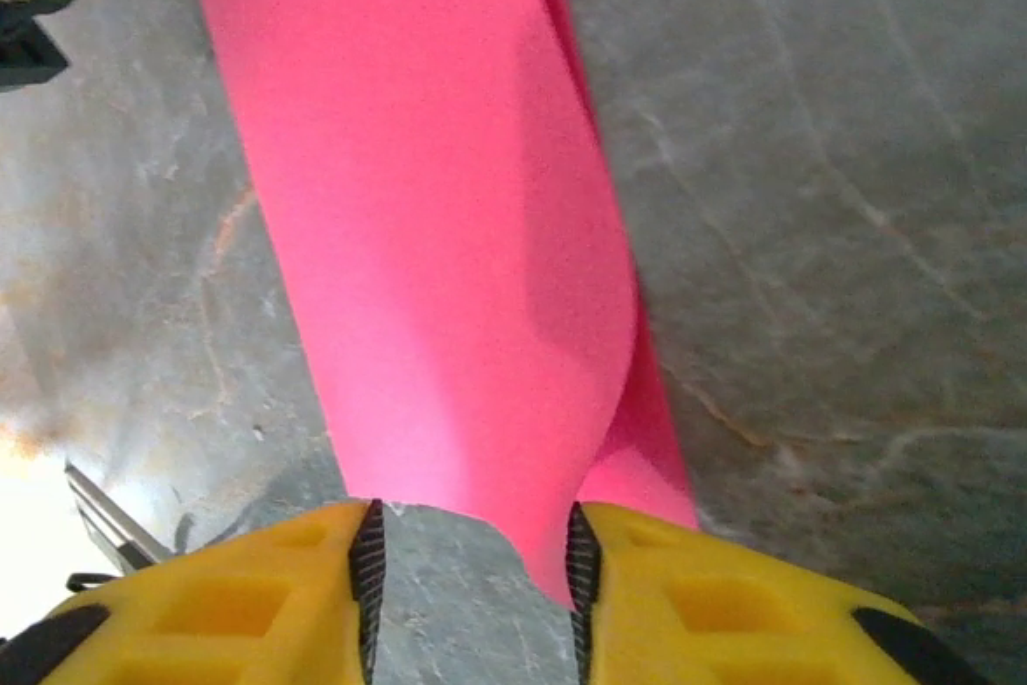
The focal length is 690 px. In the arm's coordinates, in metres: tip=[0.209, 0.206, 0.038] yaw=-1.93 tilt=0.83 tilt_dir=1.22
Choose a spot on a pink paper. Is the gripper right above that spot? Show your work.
Pink paper: pixel (388, 21)
Spot straight below the gripper: (587, 456)
Gap right in the image ≈ -0.046 m
Gap up in the image ≈ 0.062 m
Image right, in the arm's axes = (cos(yaw), sin(yaw)) = (cos(-1.93), sin(-1.93)) = (-0.352, -0.936)
Image up, in the arm's axes = (-sin(yaw), cos(yaw)) = (0.936, -0.352)
Move = gap right × image right + gap up × image up = -0.046 × (-0.352, -0.936) + 0.062 × (0.936, -0.352) = (0.074, 0.021) m
Target = tip + move = (0.209, 0.206) + (0.074, 0.021) = (0.283, 0.227) m
Distance to move = √(0.074² + 0.021²) = 0.077 m
Lined up (within 0.02 m)? 0.077 ≥ 0.02, so no
